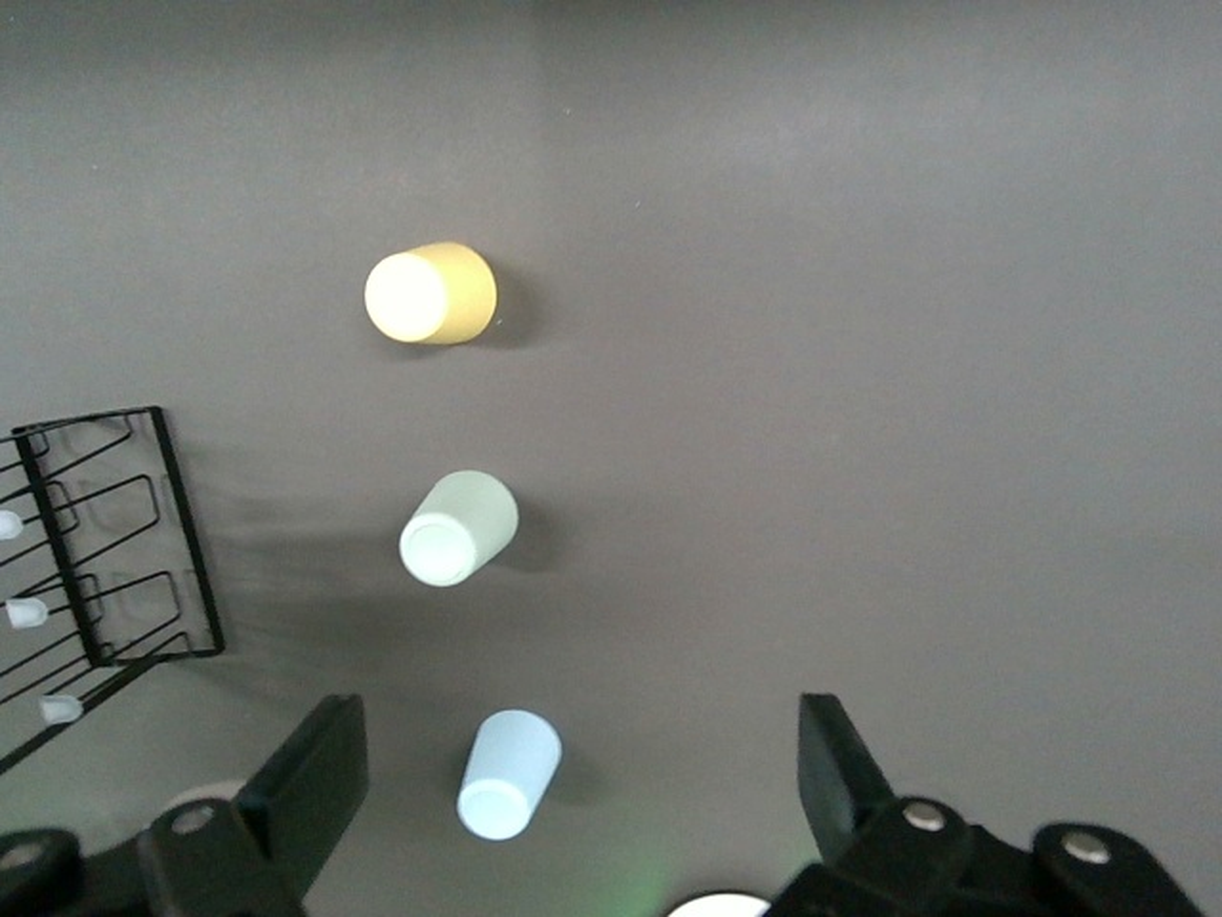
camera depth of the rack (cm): 66.1
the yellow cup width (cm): 6.8
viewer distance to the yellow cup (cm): 48.3
